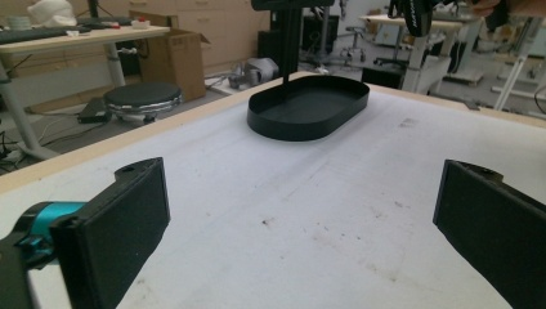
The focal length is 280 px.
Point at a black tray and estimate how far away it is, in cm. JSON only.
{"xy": [298, 111], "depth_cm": 52.6}
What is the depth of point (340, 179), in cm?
33.9
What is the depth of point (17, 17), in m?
1.289
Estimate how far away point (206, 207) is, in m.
0.289
